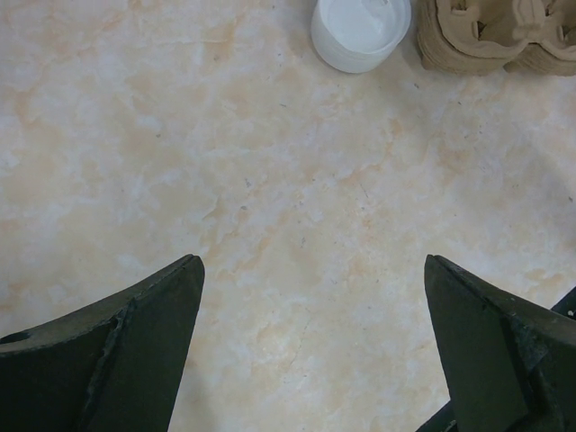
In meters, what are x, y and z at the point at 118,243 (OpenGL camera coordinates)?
(-0.159, -0.026, -0.376)

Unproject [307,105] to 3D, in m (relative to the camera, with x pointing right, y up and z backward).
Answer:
(0.021, 0.118, -0.416)

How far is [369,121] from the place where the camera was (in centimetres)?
42.4

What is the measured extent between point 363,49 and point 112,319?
0.37m

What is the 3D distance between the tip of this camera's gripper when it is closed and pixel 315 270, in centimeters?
25.3

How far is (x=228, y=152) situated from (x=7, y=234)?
212 millimetres

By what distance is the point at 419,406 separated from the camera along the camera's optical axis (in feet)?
1.31

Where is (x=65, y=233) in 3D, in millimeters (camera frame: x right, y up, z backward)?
(-205, -16, -370)

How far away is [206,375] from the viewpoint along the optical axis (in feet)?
1.23

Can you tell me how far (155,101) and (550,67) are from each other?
41.5 cm

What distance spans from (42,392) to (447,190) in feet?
1.41

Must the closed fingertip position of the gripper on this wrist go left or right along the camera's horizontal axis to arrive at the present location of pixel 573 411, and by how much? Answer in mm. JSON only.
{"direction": "right", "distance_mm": 38}

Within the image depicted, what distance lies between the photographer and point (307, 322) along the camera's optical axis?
392mm

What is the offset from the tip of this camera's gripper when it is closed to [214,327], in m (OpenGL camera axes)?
(-0.080, -0.088, -0.231)

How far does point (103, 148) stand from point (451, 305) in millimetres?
361

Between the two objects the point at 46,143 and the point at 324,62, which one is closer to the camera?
the point at 46,143

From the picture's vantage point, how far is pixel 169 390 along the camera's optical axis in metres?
0.12

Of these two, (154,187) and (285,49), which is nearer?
(154,187)

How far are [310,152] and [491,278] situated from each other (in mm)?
249

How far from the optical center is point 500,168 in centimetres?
44.1

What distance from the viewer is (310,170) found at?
0.41 meters

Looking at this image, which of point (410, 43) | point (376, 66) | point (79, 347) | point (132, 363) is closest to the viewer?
point (79, 347)

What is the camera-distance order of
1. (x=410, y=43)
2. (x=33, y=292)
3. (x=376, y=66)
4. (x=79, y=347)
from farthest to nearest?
(x=410, y=43) > (x=376, y=66) > (x=33, y=292) > (x=79, y=347)

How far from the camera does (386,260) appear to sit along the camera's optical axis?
0.41m

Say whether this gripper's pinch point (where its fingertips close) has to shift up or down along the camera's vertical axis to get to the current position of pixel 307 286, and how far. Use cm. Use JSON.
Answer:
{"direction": "down", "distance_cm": 5.2}

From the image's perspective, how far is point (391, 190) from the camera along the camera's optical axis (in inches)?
16.50
